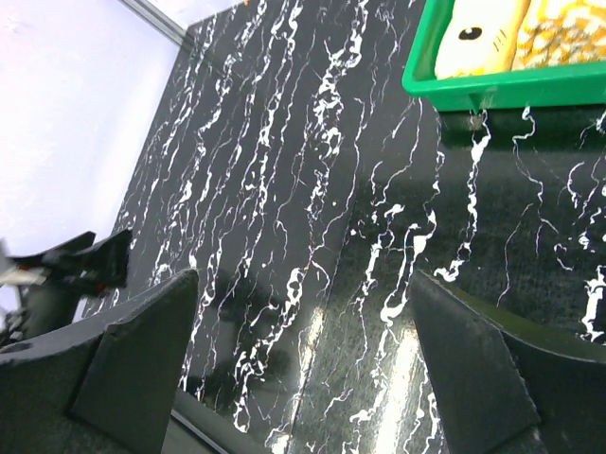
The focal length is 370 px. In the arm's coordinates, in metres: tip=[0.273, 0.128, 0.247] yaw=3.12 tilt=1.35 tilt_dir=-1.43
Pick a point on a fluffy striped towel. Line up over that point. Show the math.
Fluffy striped towel: pixel (562, 32)
Going straight down, the gripper lands at: (463, 343)
Gap right in the image ≈ 0.132 m
Gap up in the image ≈ 0.205 m
Image right, in the arm's axes = (cos(yaw), sin(yaw)) = (cos(3.12), sin(3.12)) = (-1.000, 0.022)
Image up, in the arm's axes = (-sin(yaw), cos(yaw)) = (-0.022, -1.000)
Move = gap right * image right + gap up * image up = 0.132 * (-1.000, 0.022) + 0.205 * (-0.022, -1.000) = (-0.137, -0.202) m
Target = tip + move = (0.273, 0.128) + (-0.137, -0.202) = (0.136, -0.074) m
Distance to move = sqrt((-0.137)^2 + (-0.202)^2) = 0.244 m
Already lined up (within 0.02 m)? 0.244 >= 0.02, so no
